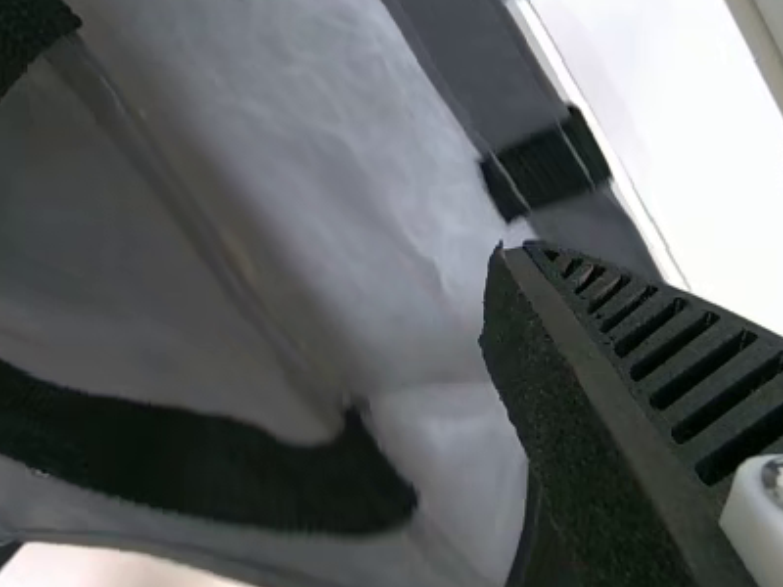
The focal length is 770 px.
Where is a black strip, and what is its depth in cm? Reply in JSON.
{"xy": [556, 167], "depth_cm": 24.6}
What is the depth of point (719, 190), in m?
0.404
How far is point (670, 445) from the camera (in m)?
0.073
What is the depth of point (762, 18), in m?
0.345
